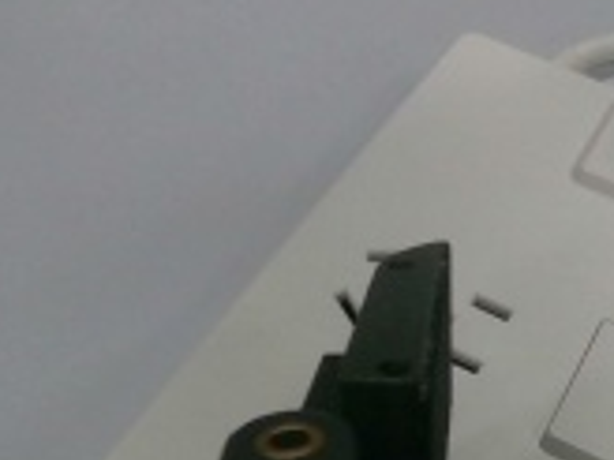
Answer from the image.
The depth of point column 533, row 9 is 9.5 inches.
The depth of point column 308, row 304 is 6.2 inches.
The depth of point column 540, row 330 is 5.8 inches.
The depth of point column 335, row 304 is 6.1 inches.
The depth of point column 357, row 416 is 3.0 inches.
The depth of point column 87, row 39 is 9.8 inches.
The range from the camera to point column 95, row 218 is 8.2 inches.
